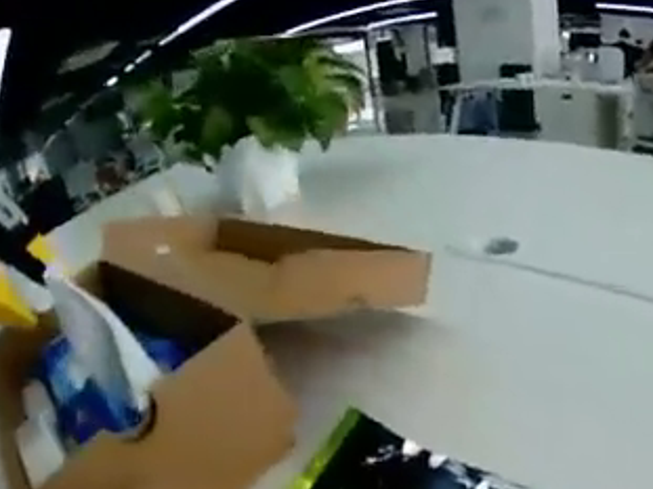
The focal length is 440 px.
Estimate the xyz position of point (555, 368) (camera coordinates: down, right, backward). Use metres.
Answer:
(0.078, 0.150, -0.253)

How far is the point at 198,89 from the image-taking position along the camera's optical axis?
2.086ft

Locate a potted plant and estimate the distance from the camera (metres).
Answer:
(250, 101), 0.661 metres

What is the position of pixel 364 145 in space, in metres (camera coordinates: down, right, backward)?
(-0.260, 0.089, -1.139)

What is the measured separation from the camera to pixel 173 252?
487 millimetres

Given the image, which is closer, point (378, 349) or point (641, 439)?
point (641, 439)

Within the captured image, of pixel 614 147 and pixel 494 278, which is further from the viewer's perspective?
pixel 614 147

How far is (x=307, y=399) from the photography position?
0.286 metres

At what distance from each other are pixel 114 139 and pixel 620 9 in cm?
729.4

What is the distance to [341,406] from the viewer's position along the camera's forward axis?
0.272 meters

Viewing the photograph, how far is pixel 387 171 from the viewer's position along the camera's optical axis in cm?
82.1

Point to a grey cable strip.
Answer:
[605, 286]

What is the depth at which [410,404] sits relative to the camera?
0.258m

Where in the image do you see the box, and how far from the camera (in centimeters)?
(169, 448), 18.5 centimeters

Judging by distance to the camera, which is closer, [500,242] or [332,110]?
[500,242]

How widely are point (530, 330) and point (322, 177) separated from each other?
634mm

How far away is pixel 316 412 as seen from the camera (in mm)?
272

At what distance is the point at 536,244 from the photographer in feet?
1.399

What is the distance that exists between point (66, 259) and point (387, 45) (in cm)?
593.0

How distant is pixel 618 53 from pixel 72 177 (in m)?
6.631
